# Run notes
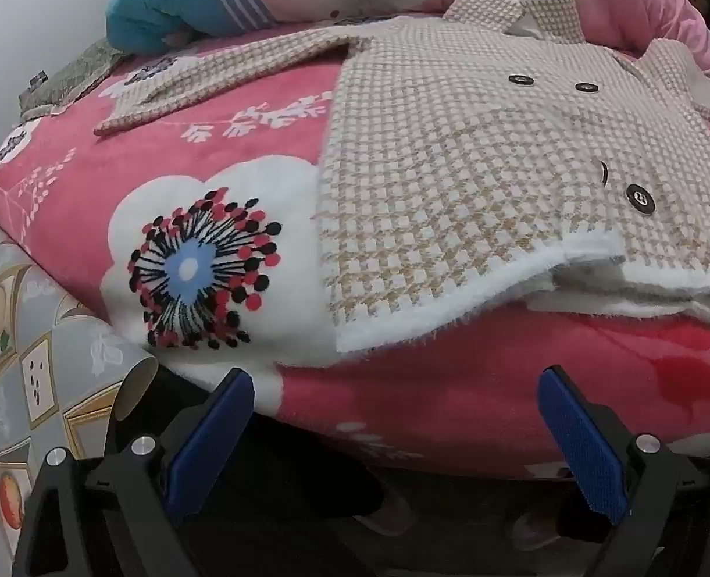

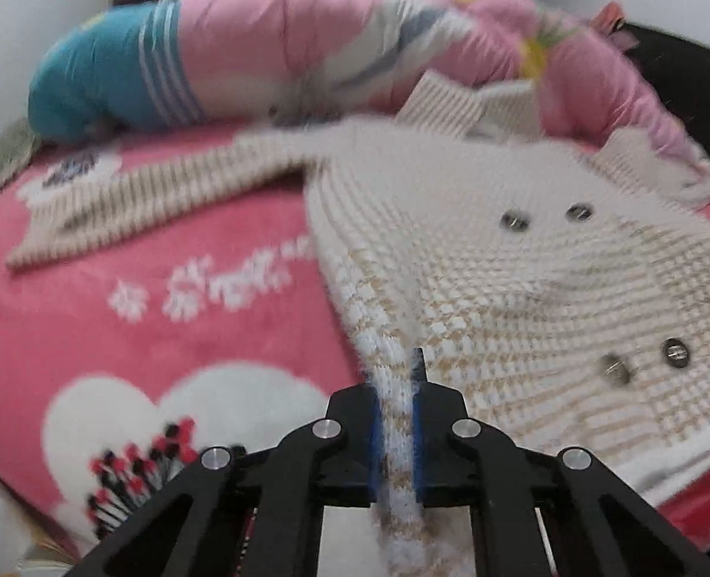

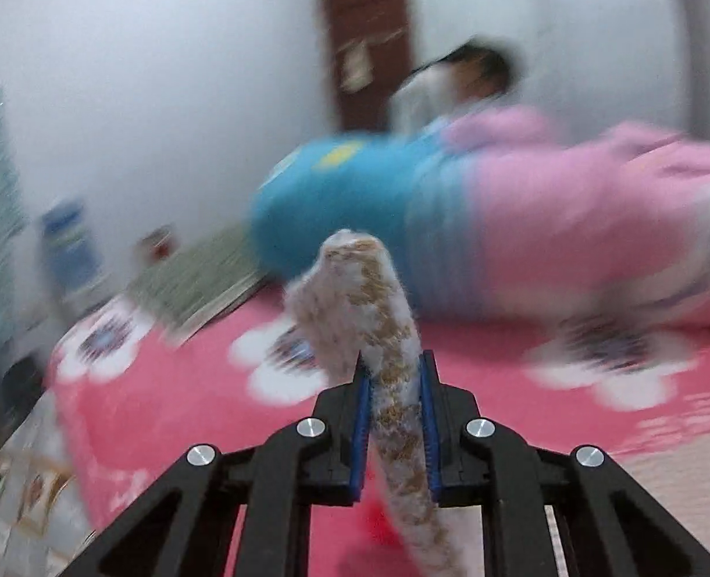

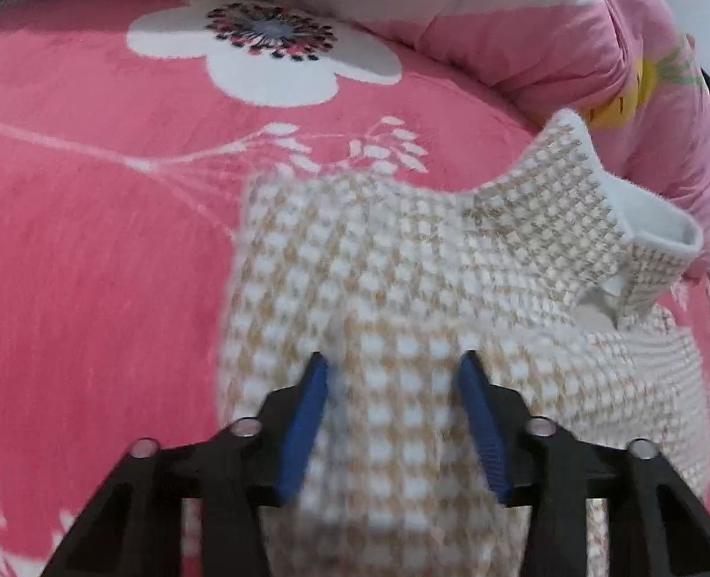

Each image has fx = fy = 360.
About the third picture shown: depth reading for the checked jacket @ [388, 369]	11.0cm
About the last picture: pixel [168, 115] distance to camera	17.9cm
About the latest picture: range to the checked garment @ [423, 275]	16.6cm
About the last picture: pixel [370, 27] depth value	29.7cm
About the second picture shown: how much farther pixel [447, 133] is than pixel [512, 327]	30.2cm
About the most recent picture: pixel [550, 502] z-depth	5.2cm
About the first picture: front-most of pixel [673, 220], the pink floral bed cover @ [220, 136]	pixel [673, 220]
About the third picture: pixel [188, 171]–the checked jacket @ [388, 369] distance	203.3cm
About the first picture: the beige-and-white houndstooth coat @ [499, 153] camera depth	20.8cm
